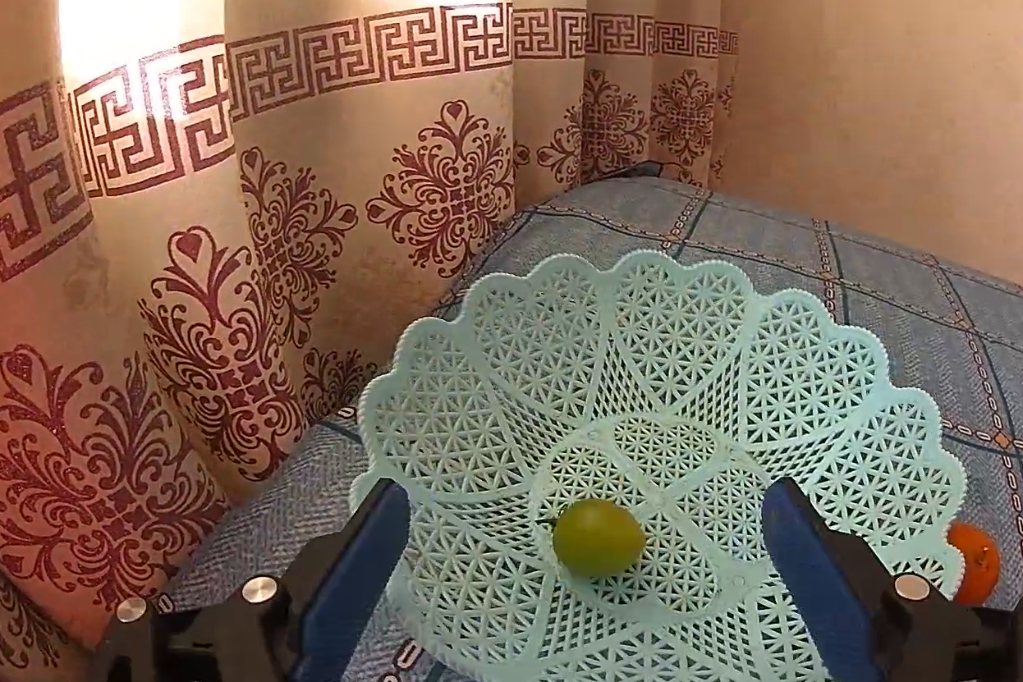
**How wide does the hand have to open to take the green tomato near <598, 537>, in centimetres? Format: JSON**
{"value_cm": 3.1}

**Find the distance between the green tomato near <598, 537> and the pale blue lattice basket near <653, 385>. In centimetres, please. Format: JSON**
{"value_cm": 10.5}

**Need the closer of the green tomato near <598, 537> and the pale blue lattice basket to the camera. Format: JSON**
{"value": "green tomato"}

